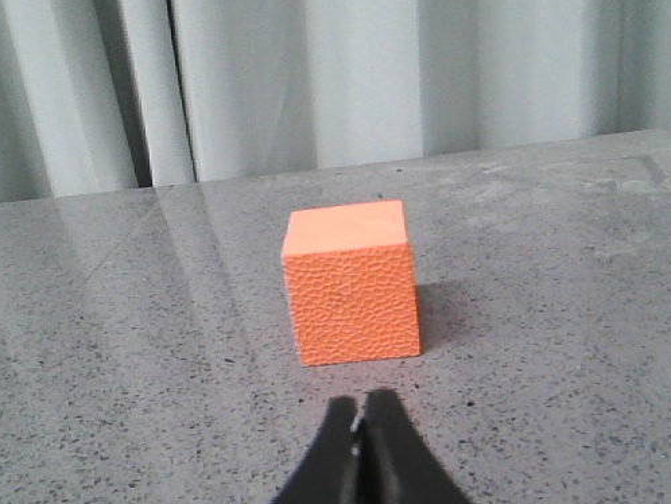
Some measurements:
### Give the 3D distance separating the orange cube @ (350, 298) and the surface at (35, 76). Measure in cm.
The real-world distance between the orange cube @ (350, 298) and the surface at (35, 76) is approximately 48.9cm.

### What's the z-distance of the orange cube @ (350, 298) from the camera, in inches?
The orange cube @ (350, 298) appears at a camera distance of 12.1in.

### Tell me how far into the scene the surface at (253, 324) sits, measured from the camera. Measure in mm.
Relative to the camera, the surface at (253, 324) sits at a depth of 374mm.

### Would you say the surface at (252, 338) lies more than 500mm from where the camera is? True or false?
False

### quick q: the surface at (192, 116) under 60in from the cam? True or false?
True

